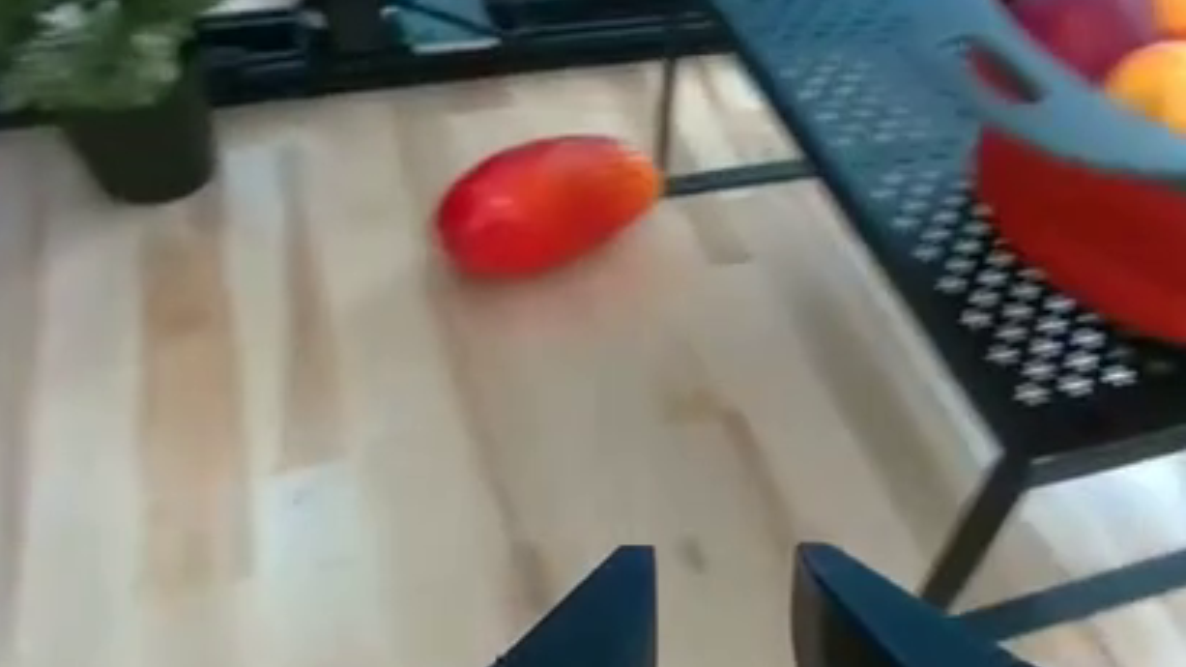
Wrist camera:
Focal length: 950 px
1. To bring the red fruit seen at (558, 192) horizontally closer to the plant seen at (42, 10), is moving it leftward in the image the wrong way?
No.
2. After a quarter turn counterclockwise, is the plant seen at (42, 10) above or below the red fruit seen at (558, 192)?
Below.
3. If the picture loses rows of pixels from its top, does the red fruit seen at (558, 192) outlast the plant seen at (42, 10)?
Yes.
